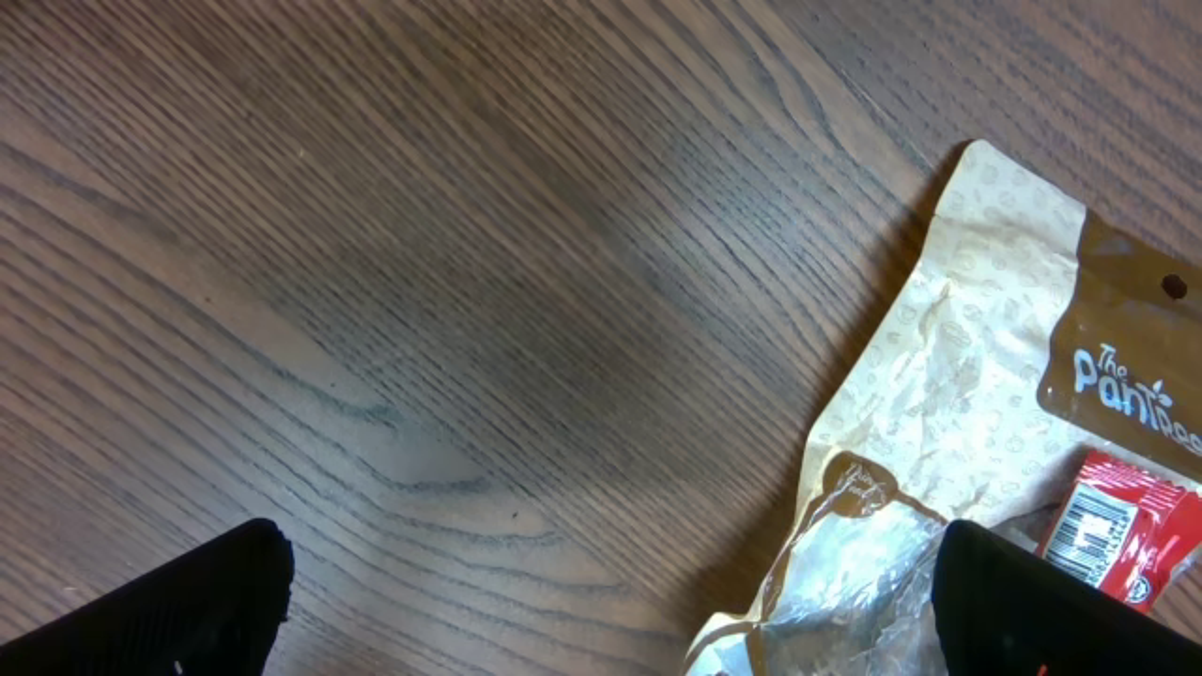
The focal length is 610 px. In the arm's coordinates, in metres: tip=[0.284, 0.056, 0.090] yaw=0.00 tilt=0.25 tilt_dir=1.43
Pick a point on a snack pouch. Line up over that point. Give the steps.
Snack pouch: pixel (1028, 365)
Where the gripper would land: (587, 381)
Gap right in the picture ≈ 0.121 m
Gap up in the picture ≈ 0.012 m
Picture right, in the arm's axes = (cos(yaw), sin(yaw)) = (cos(0.00), sin(0.00)) = (1.000, 0.000)
Picture up, in the arm's axes = (-sin(yaw), cos(yaw)) = (0.000, 1.000)
Move = gap right × picture right + gap up × picture up = 0.121 × (1.000, 0.000) + 0.012 × (0.000, 1.000) = (0.121, 0.012) m
Target = tip + move = (0.284, 0.056) + (0.121, 0.012) = (0.405, 0.068) m
Distance to move = √(0.121² + 0.012²) = 0.122 m
Lined up already (within 0.02 m)? 0.122 ≥ 0.02, so no
